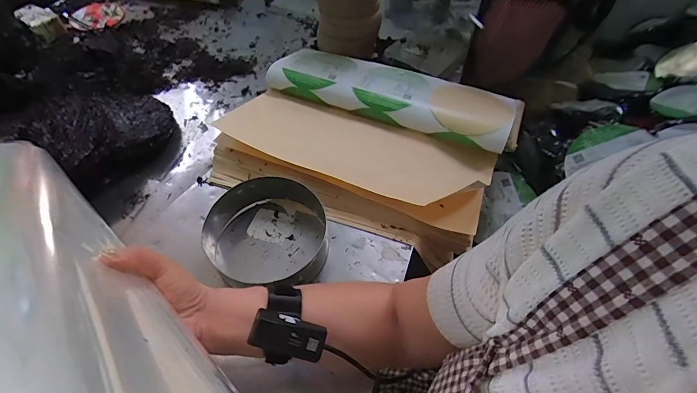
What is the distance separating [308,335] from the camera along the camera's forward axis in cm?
35.1

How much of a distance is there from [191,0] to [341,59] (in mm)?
565

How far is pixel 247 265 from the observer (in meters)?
0.576

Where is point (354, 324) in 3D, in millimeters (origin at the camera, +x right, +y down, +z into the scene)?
(7, 133, 389)

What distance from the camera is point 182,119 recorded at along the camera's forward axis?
78.1cm

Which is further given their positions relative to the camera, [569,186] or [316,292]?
[316,292]

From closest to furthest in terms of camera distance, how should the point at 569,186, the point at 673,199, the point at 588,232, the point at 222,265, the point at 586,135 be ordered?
the point at 673,199 → the point at 588,232 → the point at 569,186 → the point at 222,265 → the point at 586,135

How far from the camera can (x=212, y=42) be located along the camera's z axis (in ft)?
3.156

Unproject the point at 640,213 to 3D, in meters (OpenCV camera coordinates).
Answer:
(0.149, 0.009, 0.191)

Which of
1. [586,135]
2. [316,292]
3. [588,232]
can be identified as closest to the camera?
[588,232]

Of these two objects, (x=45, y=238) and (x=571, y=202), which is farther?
(x=45, y=238)

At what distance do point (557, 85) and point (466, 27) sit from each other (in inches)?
12.38

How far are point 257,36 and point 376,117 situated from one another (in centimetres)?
47.4

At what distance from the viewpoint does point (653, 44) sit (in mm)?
1318

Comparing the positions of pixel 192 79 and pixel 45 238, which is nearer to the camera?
pixel 45 238

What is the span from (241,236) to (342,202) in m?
0.175

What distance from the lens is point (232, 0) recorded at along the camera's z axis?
1.097m

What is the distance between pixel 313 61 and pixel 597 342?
0.755 metres

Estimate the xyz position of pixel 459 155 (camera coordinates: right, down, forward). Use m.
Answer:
(0.206, -0.076, 0.691)

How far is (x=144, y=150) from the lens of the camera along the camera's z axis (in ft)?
2.237

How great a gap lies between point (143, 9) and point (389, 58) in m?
0.728

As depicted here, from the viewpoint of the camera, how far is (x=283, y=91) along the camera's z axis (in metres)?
0.790

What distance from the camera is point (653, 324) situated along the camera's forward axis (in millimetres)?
173
